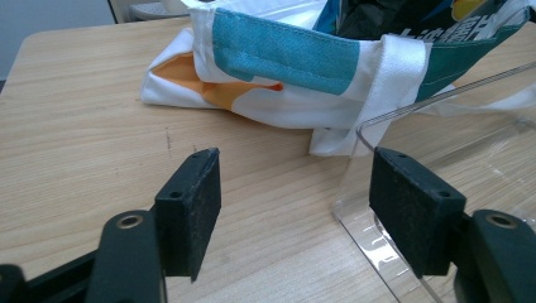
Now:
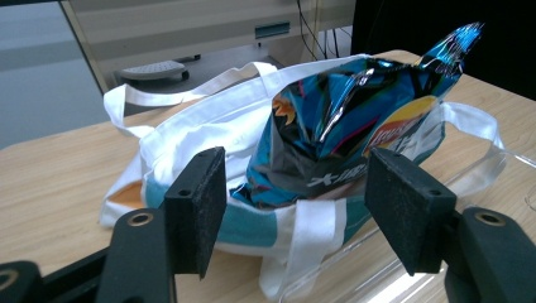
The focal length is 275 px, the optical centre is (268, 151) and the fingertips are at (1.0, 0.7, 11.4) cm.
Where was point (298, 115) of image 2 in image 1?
out of view
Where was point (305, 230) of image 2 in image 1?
[394, 57]
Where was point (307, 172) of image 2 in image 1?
[386, 20]
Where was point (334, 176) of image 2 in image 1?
[411, 35]
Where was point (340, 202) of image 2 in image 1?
[427, 44]
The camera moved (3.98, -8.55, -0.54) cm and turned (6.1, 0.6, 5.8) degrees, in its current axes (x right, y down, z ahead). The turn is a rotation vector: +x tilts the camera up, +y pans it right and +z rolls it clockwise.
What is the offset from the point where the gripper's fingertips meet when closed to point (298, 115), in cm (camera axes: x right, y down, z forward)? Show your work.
Same point in image 1: out of view, so can't triangulate
Depth ≈ 17.9 cm
Right of the camera = (x - centre x) · depth / focal length = (298 - 268) · 17.9 / 275 = 2.0 cm
Down from the camera = (y - centre y) · depth / focal length = (115 - 151) · 17.9 / 275 = -2.3 cm
Offset = (right, down, depth) - fingertips = (2.0, -2.3, 17.9) - (1.0, 0.7, 11.4) = (1.0, -3.0, 6.5) cm
Is that point where the fingertips would close? no
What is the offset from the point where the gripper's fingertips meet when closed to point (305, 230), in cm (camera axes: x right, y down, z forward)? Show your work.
Same point in image 1: (394, 57)
Lens distortion: small
Without the rotation = (394, 57) rotated by (-6.1, -0.6, -5.8) degrees = (378, 77)
Shift in y = 77 - 230 = -153 px
Pixels from centre = 77 - 151 = -74 px
Depth = (focal length · move down - pixels from centre · move ahead) / shift = (275 · (-8.55) - (-74) · (-0.54)) / (-153) = (-2351.25 - 39.96) / (-153) = -2391.21 / (-153) = 15.6 cm
Right of the camera = (x - centre x) · depth / focal length = (305 - 268) · 15.6 / 275 = 2.1 cm
Down from the camera = (y - centre y) · depth / focal length = (230 - 151) · 15.6 / 275 = 4.5 cm
Offset = (right, down, depth) - fingertips = (2.1, 4.5, 15.6) - (1.0, 0.7, 11.4) = (1.1, 3.8, 4.2) cm
Is that point where the fingertips would close? no
